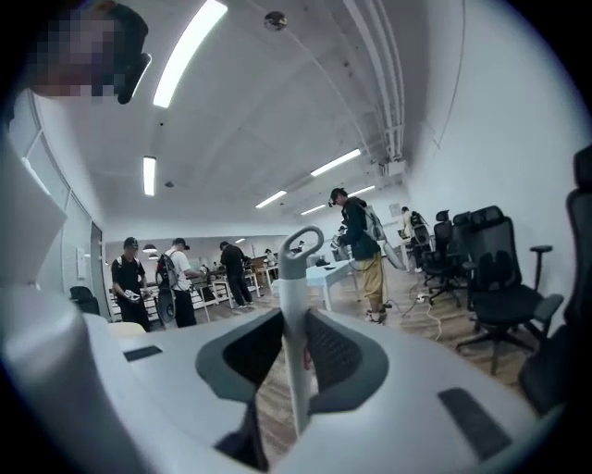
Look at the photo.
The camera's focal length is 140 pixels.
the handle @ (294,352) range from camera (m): 0.1
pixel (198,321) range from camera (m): 2.4
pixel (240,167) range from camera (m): 3.4
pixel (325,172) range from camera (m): 4.4
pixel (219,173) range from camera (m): 3.3
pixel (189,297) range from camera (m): 1.6
